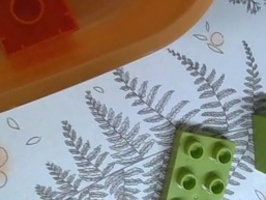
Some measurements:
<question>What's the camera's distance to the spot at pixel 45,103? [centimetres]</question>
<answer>19.2 cm</answer>
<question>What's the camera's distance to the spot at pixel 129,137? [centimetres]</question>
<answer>20.4 cm</answer>
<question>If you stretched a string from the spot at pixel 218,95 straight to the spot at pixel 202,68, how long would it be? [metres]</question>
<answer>0.018 m</answer>
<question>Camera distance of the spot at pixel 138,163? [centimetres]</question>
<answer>20.7 cm</answer>
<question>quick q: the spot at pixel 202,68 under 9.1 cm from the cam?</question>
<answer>No</answer>
